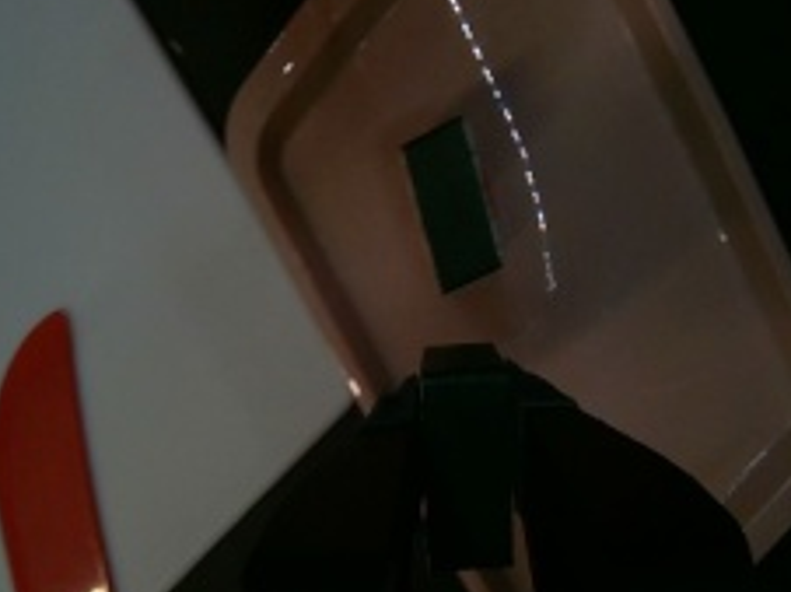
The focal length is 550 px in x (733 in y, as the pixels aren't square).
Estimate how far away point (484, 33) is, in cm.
19.3
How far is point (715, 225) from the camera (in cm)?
19.9
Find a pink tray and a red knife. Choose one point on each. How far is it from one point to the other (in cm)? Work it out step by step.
Pink tray: pixel (684, 274), depth ≈ 20.1 cm
Red knife: pixel (68, 555), depth ≈ 21.1 cm
Gap across the image ≈ 24.8 cm
Depth gap = 21.1 - 20.1 = 1.0 cm
Total distance = sqrt(gap across the image^2 + depth gap^2) = sqrt(24.8^2 + 1.0^2) = 24.8 cm
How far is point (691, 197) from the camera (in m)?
0.198
